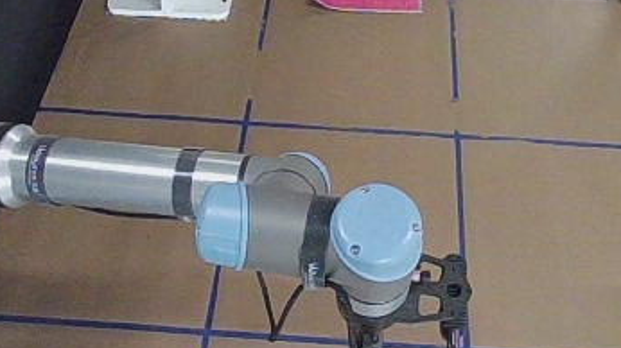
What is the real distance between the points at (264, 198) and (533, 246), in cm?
67.7
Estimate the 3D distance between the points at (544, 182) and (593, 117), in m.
0.19
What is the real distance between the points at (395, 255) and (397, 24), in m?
0.94
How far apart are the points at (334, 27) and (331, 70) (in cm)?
12.2
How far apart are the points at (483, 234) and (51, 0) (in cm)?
108.5
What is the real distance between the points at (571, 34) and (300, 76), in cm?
57.8
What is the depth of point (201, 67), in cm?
133.5
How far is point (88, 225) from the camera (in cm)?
112.9
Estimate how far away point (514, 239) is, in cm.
111.8
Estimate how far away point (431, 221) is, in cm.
113.0
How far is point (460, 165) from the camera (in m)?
1.20
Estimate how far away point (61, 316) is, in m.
1.03
